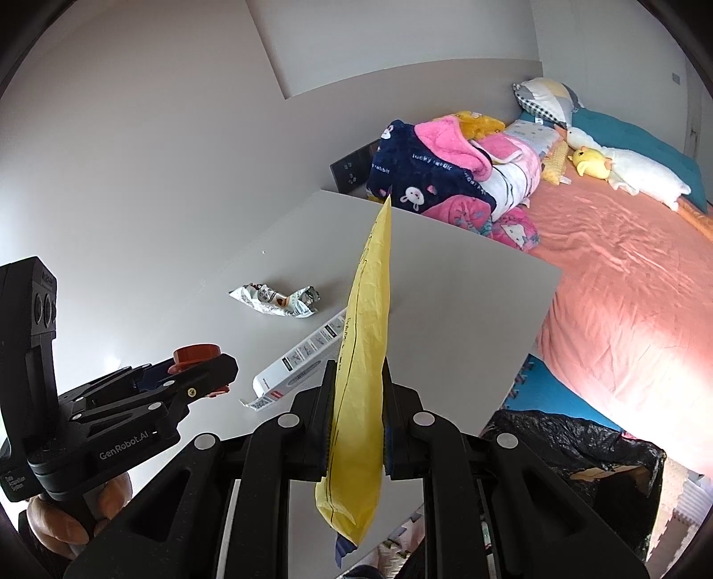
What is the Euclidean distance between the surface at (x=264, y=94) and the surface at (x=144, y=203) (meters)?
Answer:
I get 0.283m.
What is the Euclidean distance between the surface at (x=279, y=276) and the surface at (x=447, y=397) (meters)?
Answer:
I get 0.293m.
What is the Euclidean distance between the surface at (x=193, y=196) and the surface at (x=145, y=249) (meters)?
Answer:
I get 0.124m.
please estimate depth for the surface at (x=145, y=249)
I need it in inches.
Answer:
Roughly 14.1in from the viewpoint.
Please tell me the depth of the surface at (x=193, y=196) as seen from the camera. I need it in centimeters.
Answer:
I'd say 38.3cm.
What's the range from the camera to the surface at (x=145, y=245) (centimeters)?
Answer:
Estimated at 35.6cm.
